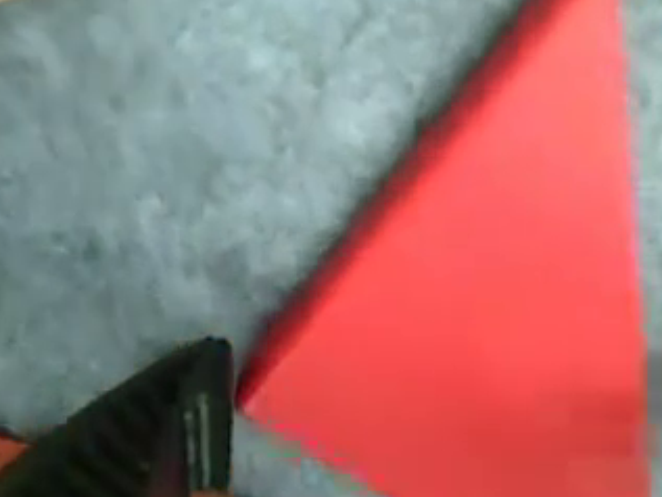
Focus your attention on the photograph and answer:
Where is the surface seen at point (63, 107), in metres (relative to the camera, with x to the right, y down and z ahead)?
(-0.031, -0.017, 0.109)

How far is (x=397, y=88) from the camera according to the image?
0.107 metres

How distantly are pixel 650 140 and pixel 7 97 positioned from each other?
2.95 inches

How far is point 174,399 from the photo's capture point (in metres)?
0.111

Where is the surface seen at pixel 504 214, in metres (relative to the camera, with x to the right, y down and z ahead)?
(0.020, -0.004, 0.108)

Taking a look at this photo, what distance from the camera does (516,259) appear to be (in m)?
0.110

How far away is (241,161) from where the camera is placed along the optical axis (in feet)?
0.367

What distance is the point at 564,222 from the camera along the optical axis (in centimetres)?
10.8

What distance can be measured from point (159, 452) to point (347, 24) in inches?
2.01

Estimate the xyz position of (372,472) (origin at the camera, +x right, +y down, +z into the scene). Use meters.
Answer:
(0.005, 0.029, 0.126)

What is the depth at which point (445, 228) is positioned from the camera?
10.9 centimetres

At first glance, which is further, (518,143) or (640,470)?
(640,470)

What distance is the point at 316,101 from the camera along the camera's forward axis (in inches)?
4.25

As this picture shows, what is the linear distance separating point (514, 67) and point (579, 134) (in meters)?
0.011

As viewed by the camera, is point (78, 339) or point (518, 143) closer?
point (518, 143)

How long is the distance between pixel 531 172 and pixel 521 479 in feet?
0.143

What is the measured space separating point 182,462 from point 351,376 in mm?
23

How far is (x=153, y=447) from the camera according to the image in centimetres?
10.3

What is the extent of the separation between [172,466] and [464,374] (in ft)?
0.123

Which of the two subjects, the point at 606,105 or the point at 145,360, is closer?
the point at 606,105

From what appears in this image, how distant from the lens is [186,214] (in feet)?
0.378
